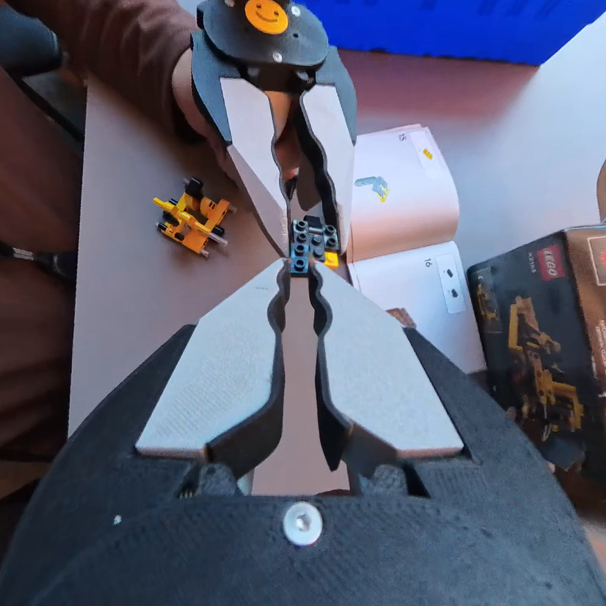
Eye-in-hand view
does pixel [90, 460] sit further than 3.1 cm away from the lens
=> Yep
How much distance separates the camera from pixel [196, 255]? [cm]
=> Approx. 30.3 cm
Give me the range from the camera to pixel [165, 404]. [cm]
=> Approx. 7.3 cm
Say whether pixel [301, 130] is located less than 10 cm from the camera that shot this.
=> Nope
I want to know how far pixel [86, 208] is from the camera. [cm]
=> Approx. 30.4 cm
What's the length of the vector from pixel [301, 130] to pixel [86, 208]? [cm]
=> Approx. 22.9 cm
